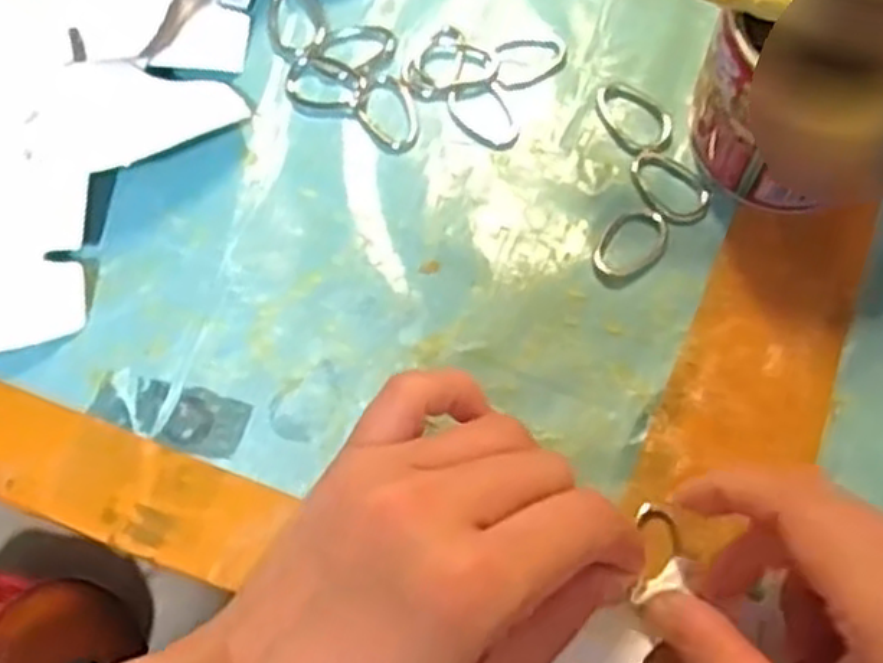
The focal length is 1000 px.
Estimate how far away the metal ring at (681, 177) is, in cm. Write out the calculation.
Edges: (631, 163), (706, 214)
True size ≈ 3.0 cm
Apparent size = √((706 − 631)² + (214 − 163)²) = 91 px
Depth = focal length × true size ÷ apparent size = 1000 × 3.0 ÷ 91 = 33.0 cm
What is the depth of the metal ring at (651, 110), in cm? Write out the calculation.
Edges: (596, 90), (666, 148)
True size ≈ 3.1 cm
Apparent size = √((666 − 596)² + (148 − 90)²) = 91 px
Depth = focal length × true size ÷ apparent size = 1000 × 3.1 ÷ 91 = 34.1 cm
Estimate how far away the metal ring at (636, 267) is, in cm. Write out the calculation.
Edges: (593, 249), (666, 249)
True size ≈ 2.4 cm
Apparent size = 666 − 593 = 73 px
Depth = focal length × true size ÷ apparent size = 1000 × 2.4 ÷ 73 = 32.9 cm
